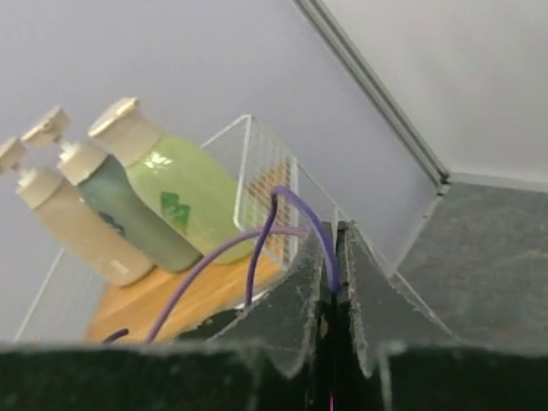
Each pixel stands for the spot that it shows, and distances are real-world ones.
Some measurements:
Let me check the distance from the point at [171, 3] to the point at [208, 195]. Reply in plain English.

Looks like 0.439 m.

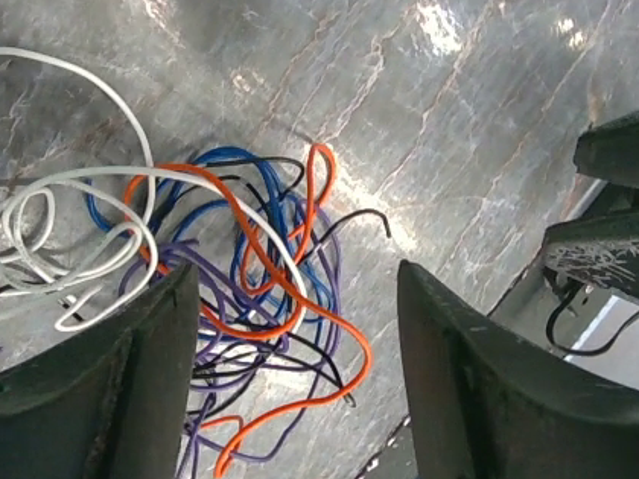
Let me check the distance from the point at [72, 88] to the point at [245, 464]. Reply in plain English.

Looks like 0.191 m.

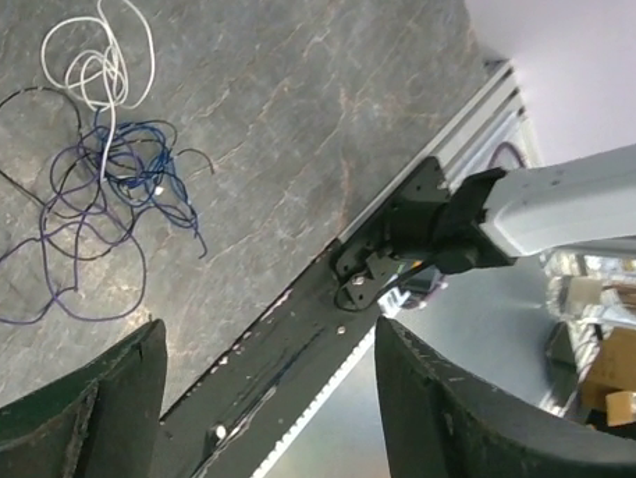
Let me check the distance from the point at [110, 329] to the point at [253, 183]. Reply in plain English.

Looks like 0.176 m.

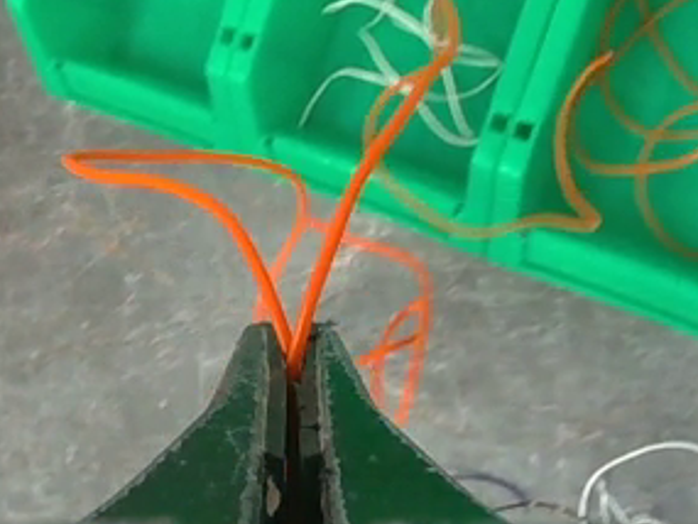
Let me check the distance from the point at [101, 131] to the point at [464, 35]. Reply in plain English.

Looks like 0.206 m.

